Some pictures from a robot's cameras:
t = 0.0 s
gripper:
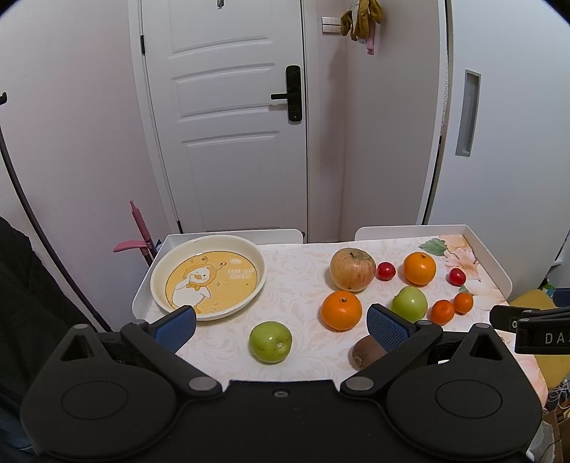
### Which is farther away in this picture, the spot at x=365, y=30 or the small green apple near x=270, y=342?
spot at x=365, y=30

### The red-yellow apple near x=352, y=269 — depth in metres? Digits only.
0.386

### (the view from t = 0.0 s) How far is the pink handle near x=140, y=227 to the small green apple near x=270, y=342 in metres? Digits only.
0.478

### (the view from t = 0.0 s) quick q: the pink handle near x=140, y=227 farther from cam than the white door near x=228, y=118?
nope

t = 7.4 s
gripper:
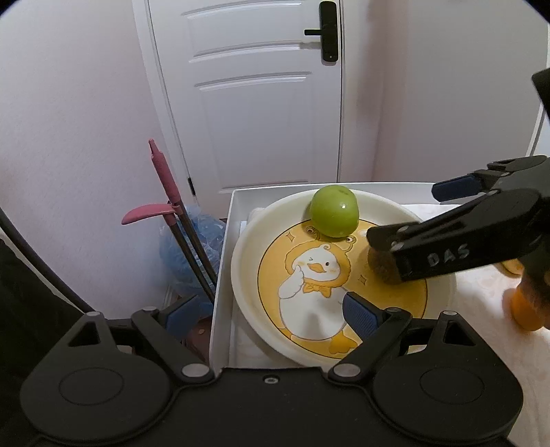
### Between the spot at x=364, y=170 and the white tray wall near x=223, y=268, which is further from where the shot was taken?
spot at x=364, y=170

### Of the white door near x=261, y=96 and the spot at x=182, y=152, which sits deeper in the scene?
spot at x=182, y=152

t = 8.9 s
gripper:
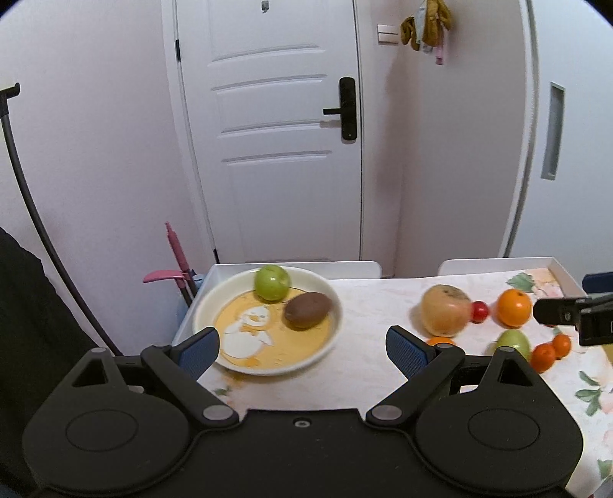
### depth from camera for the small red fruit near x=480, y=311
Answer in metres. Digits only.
0.352

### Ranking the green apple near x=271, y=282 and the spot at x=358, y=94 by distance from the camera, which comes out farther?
spot at x=358, y=94

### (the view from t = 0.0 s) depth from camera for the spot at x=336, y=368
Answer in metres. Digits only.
0.316

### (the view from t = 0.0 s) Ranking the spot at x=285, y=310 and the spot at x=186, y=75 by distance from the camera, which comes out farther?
spot at x=186, y=75

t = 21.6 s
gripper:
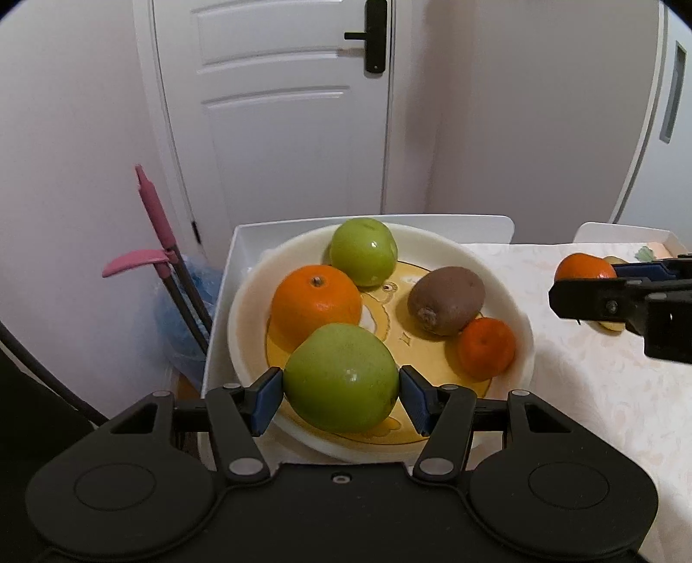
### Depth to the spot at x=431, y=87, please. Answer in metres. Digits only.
0.902

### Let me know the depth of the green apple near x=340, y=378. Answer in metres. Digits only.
0.125

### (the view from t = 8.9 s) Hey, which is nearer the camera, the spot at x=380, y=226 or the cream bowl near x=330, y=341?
cream bowl near x=330, y=341

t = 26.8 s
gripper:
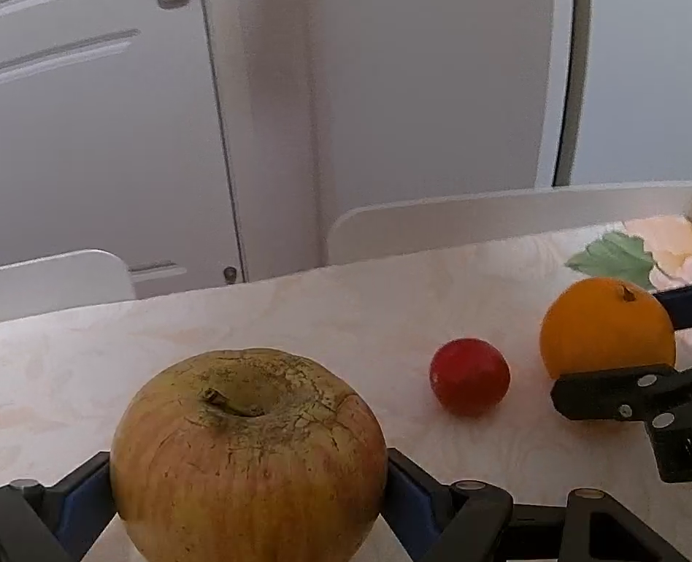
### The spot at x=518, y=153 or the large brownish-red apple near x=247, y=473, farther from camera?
spot at x=518, y=153

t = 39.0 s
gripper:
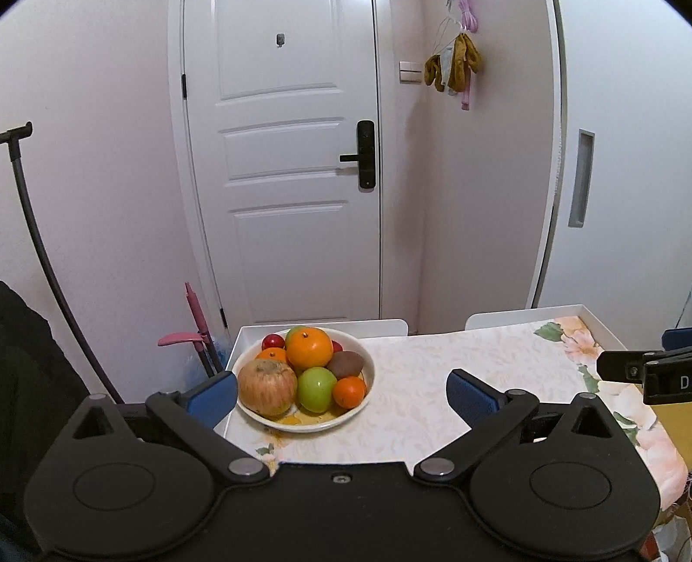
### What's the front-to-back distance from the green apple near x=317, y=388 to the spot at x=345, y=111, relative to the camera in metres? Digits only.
0.763

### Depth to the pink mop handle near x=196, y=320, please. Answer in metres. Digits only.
0.601

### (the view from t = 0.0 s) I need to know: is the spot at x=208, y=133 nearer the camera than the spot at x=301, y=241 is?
nope

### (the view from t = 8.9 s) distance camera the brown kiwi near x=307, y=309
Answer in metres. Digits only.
0.360

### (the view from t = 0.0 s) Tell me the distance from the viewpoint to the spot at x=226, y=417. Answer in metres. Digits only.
0.049

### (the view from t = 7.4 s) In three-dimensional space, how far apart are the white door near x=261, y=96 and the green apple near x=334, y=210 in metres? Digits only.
0.934

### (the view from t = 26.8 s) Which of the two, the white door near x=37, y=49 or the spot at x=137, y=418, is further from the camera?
white door near x=37, y=49

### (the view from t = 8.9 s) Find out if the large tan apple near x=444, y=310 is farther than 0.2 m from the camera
yep

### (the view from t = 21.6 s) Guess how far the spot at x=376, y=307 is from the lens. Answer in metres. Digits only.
0.243

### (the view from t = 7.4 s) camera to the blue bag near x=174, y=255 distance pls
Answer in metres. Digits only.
0.817

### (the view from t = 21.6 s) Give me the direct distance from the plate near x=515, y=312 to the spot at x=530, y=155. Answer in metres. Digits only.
0.578

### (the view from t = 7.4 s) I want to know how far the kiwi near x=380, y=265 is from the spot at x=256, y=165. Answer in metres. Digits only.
1.074

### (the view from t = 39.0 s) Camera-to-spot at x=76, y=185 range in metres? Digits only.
0.570

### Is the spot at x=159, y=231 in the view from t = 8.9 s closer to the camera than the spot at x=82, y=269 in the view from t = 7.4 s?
nope

